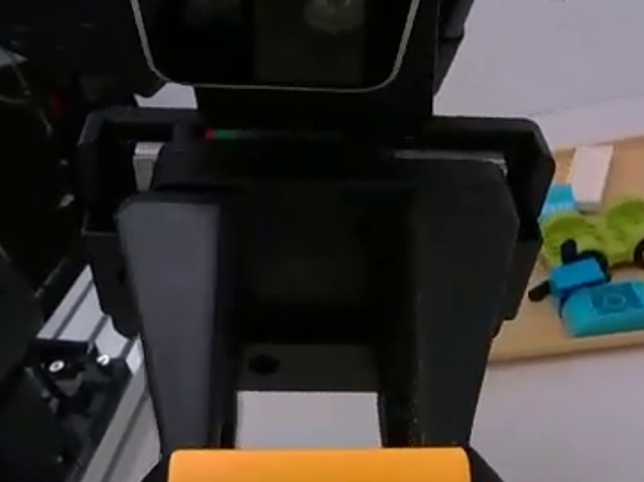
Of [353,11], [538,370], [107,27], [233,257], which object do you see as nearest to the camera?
[353,11]

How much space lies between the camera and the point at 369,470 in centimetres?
7.5

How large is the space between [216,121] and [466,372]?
0.07m

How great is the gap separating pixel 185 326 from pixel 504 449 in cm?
34.3

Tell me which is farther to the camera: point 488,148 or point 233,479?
point 488,148

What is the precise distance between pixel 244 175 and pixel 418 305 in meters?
0.04

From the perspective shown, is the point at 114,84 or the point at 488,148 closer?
the point at 488,148

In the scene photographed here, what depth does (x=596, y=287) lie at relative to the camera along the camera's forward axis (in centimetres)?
46.8

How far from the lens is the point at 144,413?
0.51m

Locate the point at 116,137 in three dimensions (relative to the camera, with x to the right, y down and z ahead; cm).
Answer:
(-4.2, -2.1, 14.2)

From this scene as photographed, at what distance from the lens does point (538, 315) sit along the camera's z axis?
490 mm

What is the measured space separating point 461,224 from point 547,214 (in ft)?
1.46

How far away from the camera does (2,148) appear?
5.479ft

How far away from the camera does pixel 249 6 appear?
99mm

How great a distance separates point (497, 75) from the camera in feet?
2.47

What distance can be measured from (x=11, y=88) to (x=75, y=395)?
53.22 inches

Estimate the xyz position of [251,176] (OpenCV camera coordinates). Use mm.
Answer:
(-13, -12, 130)

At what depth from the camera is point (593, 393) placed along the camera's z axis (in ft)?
1.41

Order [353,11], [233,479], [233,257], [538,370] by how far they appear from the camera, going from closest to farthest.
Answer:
1. [233,479]
2. [353,11]
3. [233,257]
4. [538,370]

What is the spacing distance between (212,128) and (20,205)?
1.72 meters

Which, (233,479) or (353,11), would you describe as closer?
(233,479)

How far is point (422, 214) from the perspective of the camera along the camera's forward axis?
0.418ft

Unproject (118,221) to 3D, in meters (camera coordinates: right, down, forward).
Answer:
(-0.036, -0.003, 0.122)
